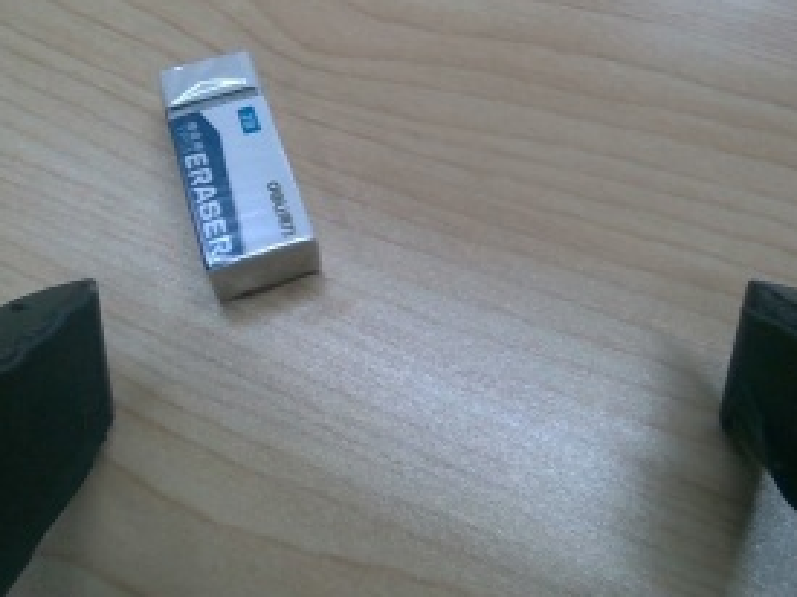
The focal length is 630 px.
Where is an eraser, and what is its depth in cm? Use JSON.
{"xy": [241, 192], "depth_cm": 10.2}
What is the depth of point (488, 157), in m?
0.119
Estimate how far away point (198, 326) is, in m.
0.104
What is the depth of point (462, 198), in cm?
11.5
